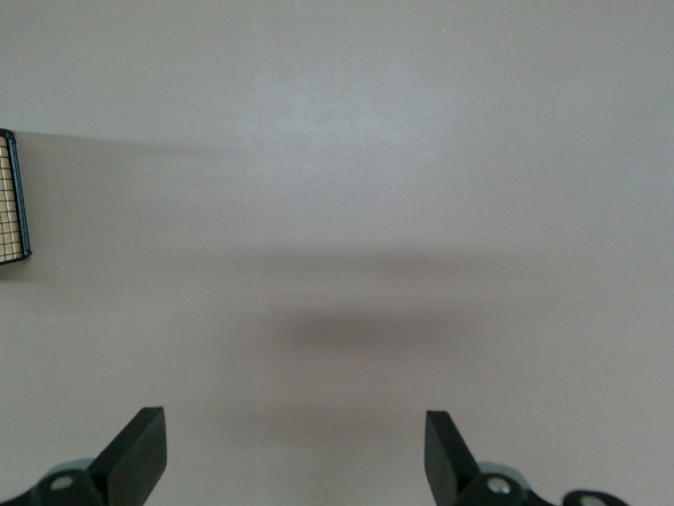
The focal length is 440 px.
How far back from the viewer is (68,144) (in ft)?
1.748

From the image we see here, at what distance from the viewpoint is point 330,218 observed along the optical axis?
1.768ft

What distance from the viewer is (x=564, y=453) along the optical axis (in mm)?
578

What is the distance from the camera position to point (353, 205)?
21.10 inches

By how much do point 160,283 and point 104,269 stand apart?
74mm

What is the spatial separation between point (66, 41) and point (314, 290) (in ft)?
1.362

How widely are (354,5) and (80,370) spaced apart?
571mm

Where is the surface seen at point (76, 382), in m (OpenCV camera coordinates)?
(-0.350, 0.174, 0.579)

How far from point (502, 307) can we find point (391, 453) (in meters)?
0.242

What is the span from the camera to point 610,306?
0.547 metres

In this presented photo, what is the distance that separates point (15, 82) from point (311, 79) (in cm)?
35.7

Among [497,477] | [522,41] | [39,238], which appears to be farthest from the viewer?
[39,238]

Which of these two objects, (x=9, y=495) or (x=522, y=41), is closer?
(x=522, y=41)

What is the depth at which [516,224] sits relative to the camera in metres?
0.535

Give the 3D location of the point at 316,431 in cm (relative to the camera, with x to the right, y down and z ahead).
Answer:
(-2.8, 23.6, 58.1)

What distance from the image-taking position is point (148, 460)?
13.4 centimetres

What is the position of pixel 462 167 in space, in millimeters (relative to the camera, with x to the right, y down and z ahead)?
(148, -101, 527)

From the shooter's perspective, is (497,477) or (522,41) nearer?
(497,477)

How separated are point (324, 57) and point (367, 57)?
0.050 m

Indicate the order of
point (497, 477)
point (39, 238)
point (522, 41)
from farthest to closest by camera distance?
1. point (39, 238)
2. point (522, 41)
3. point (497, 477)

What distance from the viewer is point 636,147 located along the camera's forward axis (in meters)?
0.518

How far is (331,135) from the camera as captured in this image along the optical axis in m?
0.525

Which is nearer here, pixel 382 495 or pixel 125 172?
pixel 125 172
